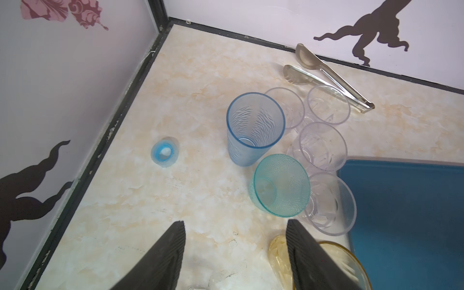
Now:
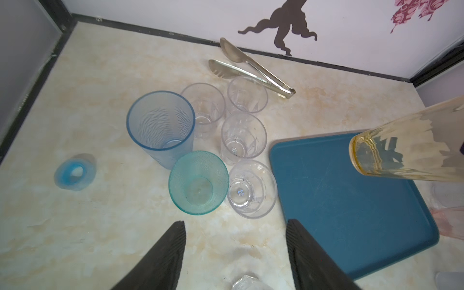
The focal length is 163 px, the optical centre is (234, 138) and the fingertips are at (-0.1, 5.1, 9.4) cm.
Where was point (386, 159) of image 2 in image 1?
out of view
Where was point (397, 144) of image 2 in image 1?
out of view
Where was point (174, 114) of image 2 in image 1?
[255, 114]
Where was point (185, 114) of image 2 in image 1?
[268, 117]
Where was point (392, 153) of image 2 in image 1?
out of view
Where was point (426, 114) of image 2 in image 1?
out of view
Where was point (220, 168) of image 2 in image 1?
[297, 175]
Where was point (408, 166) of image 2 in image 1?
out of view
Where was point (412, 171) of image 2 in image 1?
out of view
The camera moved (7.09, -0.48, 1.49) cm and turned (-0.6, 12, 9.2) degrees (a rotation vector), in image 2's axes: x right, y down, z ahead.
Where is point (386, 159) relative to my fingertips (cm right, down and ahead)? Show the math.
Match in image 1: out of view, so can't triangulate
Depth ~ 20.2 cm
Right of the camera = (x - centre x) * depth / focal length = (386 - 234) * 20.2 / 163 = 18.8 cm
Down from the camera = (y - centre y) * depth / focal length = (159 - 138) * 20.2 / 163 = 2.6 cm
From the fingertips = (right, down, depth) - fingertips = (18.8, 2.6, 20.2) - (-0.1, 5.1, 9.4) = (18.9, -2.5, 10.8) cm
Between the fingers? no
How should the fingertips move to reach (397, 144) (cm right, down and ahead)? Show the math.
Match in image 1: out of view, so can't triangulate
Depth ~ 19.0 cm
Right of the camera = (x - centre x) * depth / focal length = (397 - 234) * 19.0 / 163 = 19.0 cm
Down from the camera = (y - centre y) * depth / focal length = (144 - 138) * 19.0 / 163 = 0.7 cm
From the fingertips = (right, down, depth) - fingertips = (19.0, 0.7, 19.0) - (-0.1, 5.1, 9.4) = (19.1, -4.4, 9.6) cm
Between the fingers? no
